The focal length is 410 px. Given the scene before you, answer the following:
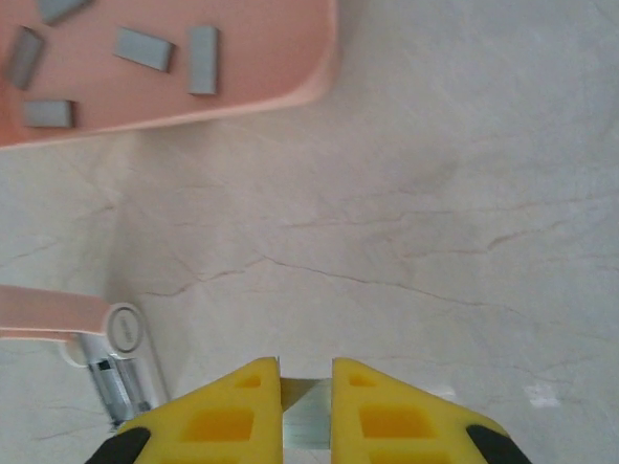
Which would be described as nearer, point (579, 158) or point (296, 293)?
point (579, 158)

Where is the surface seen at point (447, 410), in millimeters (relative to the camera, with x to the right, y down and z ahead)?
(23, 29, 68)

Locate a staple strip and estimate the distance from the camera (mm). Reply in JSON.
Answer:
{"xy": [304, 417], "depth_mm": 86}

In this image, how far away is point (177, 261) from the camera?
0.191 m

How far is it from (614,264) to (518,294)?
0.108 ft

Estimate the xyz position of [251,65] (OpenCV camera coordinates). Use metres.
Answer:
(-0.024, -0.069, 0.168)

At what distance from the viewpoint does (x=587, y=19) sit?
141 mm

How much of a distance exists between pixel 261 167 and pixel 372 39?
0.219 feet

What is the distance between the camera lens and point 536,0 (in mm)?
144

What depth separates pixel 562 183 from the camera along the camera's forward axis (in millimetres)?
150

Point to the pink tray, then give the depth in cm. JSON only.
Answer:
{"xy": [176, 102], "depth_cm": 17.8}

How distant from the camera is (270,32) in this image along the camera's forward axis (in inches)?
6.47

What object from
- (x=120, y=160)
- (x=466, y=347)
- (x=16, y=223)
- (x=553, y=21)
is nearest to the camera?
(x=553, y=21)

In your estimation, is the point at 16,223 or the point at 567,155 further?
the point at 16,223

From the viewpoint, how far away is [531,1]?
144 millimetres

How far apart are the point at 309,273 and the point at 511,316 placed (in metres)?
0.081

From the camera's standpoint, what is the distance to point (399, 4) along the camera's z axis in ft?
0.505

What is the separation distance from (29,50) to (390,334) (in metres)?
0.209

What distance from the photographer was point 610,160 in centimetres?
14.5
